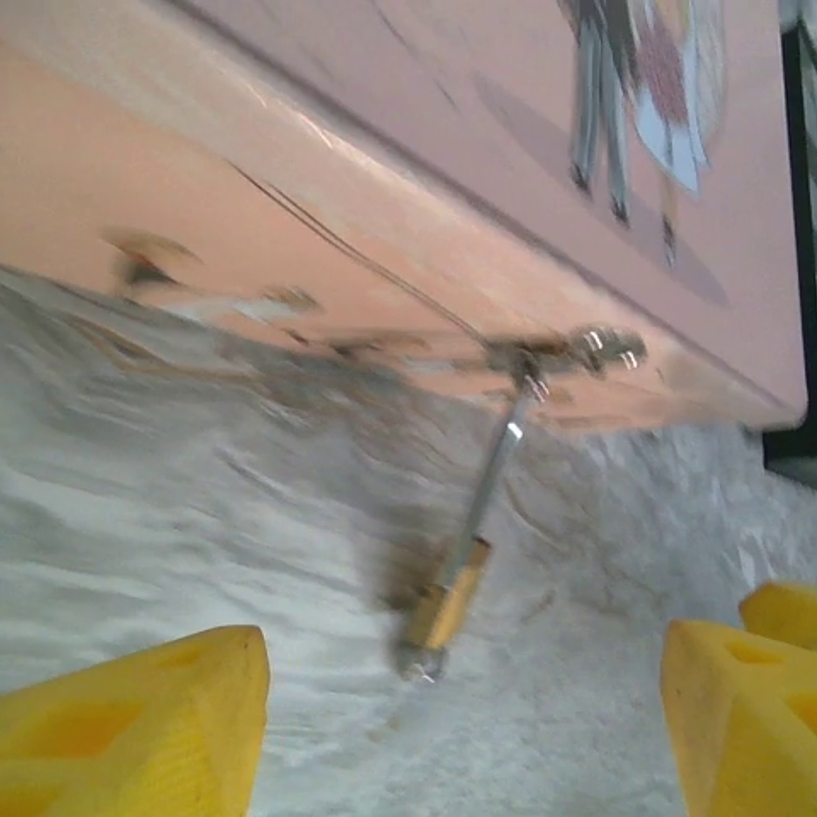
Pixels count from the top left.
Q1. sideways and vertical correction to aim the gripper at the pink picture tin at (x=412, y=102)? (in cm) Number only. Count right and down as positive.
A1. (-0.7, -7.0)

Q2. How far do the fingertips need to slide left or right to match up with the small brass padlock at (x=453, y=596)? (in cm) Number only. Count right as positive.
A2. -0.2

Q3. How far does the TCP still need to travel forward to reach the level of the small brass padlock at (x=453, y=596)? (in cm) Number only.
A3. 6.9

Q4. How far is the pink picture tin at (x=412, y=102) from where the picture was taken? (in cm) Number only.
A4. 8.9

